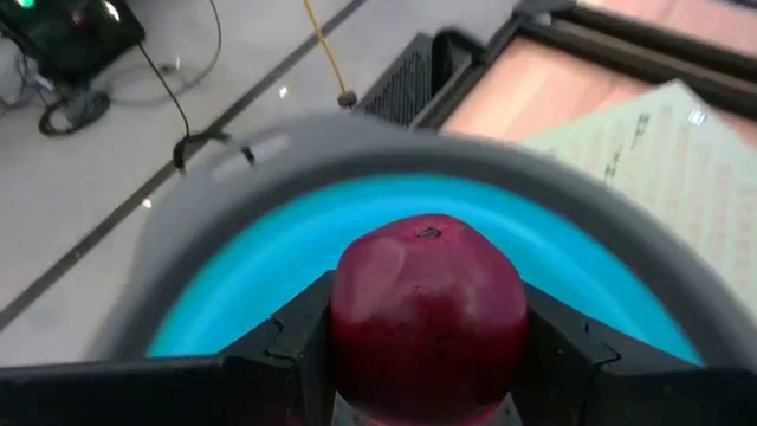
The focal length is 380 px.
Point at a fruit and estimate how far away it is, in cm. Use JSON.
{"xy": [429, 321], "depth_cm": 7.4}
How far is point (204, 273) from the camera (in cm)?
14.1
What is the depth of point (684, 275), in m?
0.114
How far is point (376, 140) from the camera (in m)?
0.146
